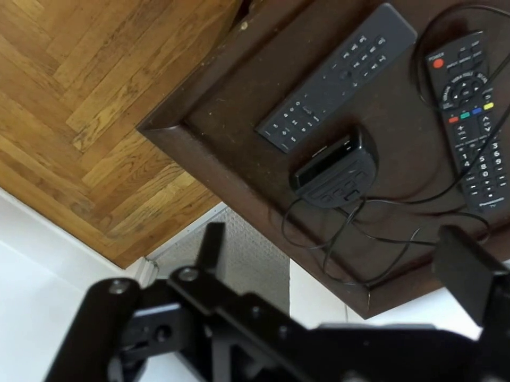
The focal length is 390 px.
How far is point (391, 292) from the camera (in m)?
0.56
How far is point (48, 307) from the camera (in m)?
1.37
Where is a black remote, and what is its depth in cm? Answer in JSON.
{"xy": [383, 36], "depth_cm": 34.1}
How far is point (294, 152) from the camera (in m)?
0.45
